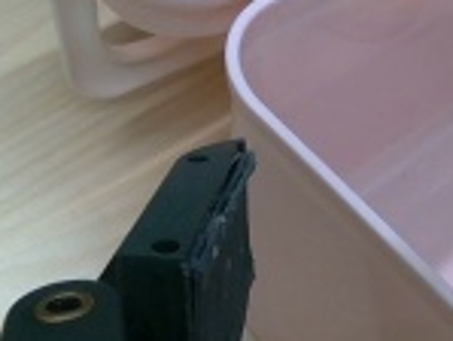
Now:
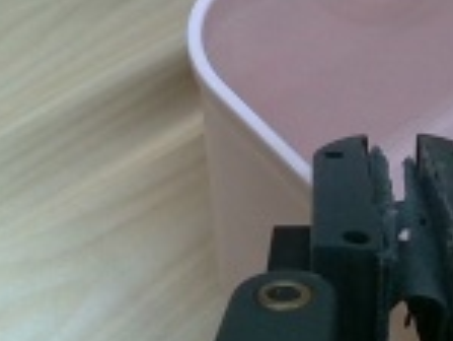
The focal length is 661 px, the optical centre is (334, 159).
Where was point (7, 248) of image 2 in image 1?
[30, 247]
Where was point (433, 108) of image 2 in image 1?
[427, 121]
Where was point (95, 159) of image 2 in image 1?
[112, 164]
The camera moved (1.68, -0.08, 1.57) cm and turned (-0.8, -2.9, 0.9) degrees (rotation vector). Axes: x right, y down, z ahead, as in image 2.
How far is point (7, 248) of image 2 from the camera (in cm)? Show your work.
Same point in image 1: (30, 247)
Lens distortion: small
Corrected for the turn = (30, 247) rotated by (0.8, 2.9, -0.9) degrees = (71, 240)
Parallax in x = 71 - 7 = 64 px
Pixels from centre = 71 - 334 = -263 px
Depth = (focal length × move right - pixels from centre × move ahead) / parallax = (661 × 1.68 - (-263) × 1.57) / 64 = (1110.48 - (-412.91)) / 64 = 1523.39 / 64 = 23.8 cm
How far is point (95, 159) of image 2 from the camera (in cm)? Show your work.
Same point in image 1: (112, 164)
Lens distortion: small
Corrected for the turn = (112, 164) rotated by (0.8, 2.9, -0.9) degrees = (149, 158)
Parallax in x = 149 - 95 = 54 px
Pixels from centre = 149 - 334 = -185 px
Depth = (focal length × move right - pixels from centre × move ahead) / parallax = (661 × 1.68 - (-185) × 1.57) / 54 = (1110.48 - (-290.45)) / 54 = 1400.93 / 54 = 25.9 cm
